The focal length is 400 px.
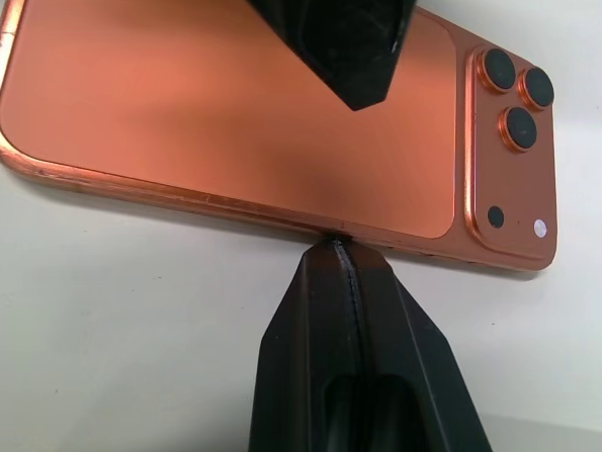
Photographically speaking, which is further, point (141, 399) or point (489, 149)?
point (489, 149)

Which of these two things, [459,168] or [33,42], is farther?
[459,168]

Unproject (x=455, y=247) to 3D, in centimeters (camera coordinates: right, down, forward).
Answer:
(4.2, 0.6, 10.8)

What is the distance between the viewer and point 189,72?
0.084m

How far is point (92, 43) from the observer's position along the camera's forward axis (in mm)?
80

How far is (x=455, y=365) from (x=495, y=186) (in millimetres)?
71

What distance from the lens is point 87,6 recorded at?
0.263ft

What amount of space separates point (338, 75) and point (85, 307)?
71 mm

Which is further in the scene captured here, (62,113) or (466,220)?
(466,220)

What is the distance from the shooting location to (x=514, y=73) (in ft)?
0.415

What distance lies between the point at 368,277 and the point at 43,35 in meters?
0.078

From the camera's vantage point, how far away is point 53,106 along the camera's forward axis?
0.075 meters

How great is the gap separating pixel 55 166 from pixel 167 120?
0.023 m

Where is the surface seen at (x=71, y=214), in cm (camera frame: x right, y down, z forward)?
(-4.9, -0.2, 8.5)

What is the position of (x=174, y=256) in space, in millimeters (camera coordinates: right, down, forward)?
(-29, 7, 90)

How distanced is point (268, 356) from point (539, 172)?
10.9 centimetres

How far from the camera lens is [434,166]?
0.356ft

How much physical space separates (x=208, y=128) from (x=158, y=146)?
0.036 ft

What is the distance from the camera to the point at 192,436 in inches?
3.44

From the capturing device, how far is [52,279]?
0.278 ft

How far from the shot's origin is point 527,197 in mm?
120
